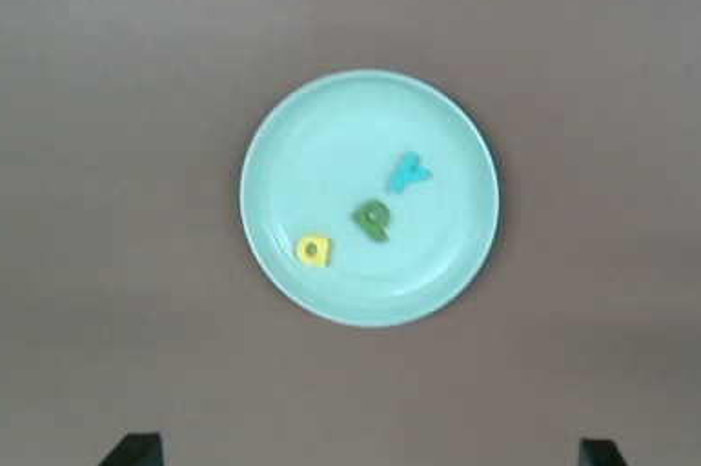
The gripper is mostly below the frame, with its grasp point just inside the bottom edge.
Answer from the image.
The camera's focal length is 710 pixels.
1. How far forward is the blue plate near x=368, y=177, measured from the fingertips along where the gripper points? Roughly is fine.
40 centimeters
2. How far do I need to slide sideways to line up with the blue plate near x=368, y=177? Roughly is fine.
3 centimeters left
